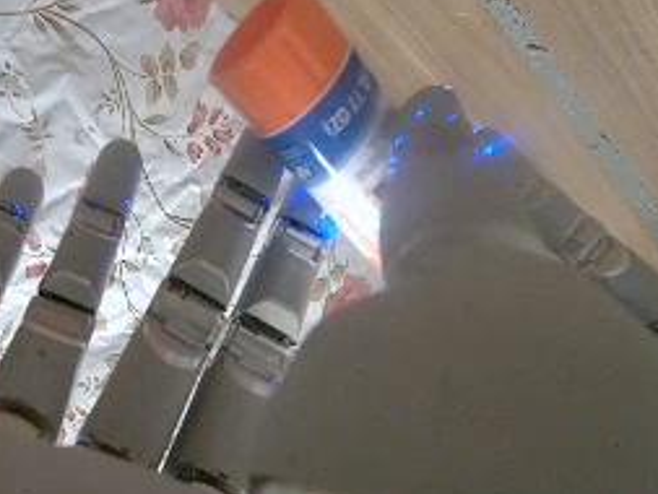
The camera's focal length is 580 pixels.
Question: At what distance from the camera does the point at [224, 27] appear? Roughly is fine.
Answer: 57 centimeters.

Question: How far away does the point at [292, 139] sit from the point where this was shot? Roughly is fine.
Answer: 13 centimeters.

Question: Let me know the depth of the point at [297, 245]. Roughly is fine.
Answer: 14 centimeters.

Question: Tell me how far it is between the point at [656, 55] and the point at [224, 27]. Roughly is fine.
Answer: 33 centimeters.

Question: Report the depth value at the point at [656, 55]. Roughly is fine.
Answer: 40 centimeters.

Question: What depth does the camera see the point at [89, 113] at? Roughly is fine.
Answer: 49 centimeters.

